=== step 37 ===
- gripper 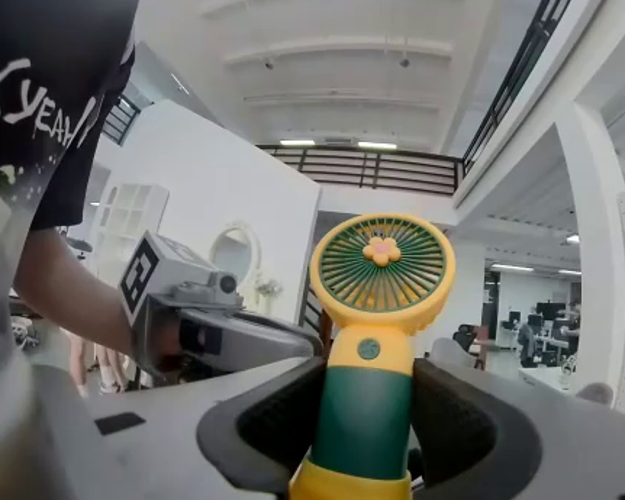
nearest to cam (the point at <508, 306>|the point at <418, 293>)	the point at <418, 293>
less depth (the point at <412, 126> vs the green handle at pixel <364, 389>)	the green handle at pixel <364, 389>
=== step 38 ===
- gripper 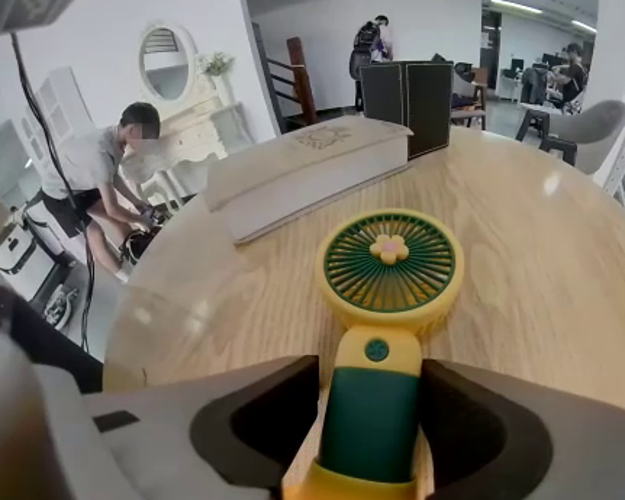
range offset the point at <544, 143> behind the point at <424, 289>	0.32 metres
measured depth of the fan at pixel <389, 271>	0.10 metres
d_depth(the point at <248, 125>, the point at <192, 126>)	0.36 metres
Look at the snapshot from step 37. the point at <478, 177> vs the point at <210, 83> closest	the point at <478, 177>
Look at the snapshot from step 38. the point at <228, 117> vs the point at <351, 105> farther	the point at <351, 105>
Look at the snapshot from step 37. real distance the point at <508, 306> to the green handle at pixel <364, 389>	6.24 metres
